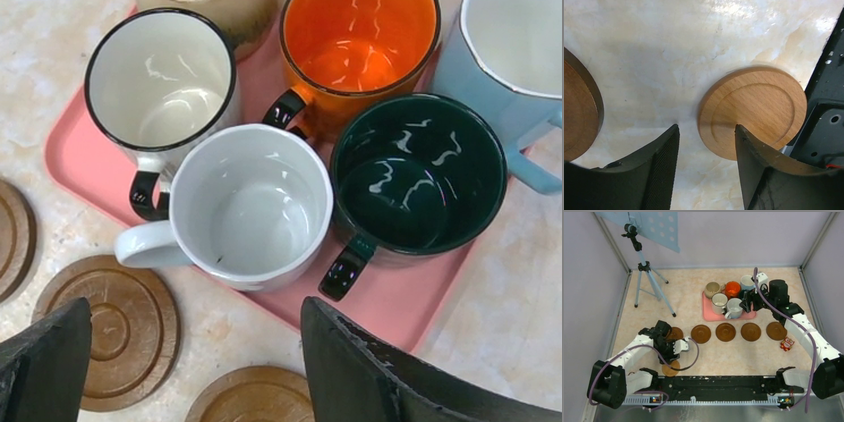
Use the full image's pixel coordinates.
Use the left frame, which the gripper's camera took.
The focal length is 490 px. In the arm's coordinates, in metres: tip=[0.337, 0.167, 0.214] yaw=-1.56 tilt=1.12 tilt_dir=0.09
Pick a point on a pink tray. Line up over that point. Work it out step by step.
Pink tray: pixel (397, 304)
Going straight down, the gripper lands at: (244, 338)
Error right in the image ≈ 0.102 m
Error up in the image ≈ 0.021 m
Image right, in the arm's axes = (cos(yaw), sin(yaw)) = (cos(-1.56), sin(-1.56)) = (0.011, -1.000)
Image up, in the arm's axes = (-sin(yaw), cos(yaw)) = (1.000, 0.011)
Move = error right * image right + error up * image up = 0.102 * (0.011, -1.000) + 0.021 * (1.000, 0.011) = (0.022, -0.102) m
New position = tip + move = (0.337, 0.167) + (0.022, -0.102) = (0.359, 0.065) m
Length of the move = sqrt(0.022^2 + (-0.102)^2) = 0.104 m
Already lined up (within 0.02 m)? 0.104 >= 0.02, so no
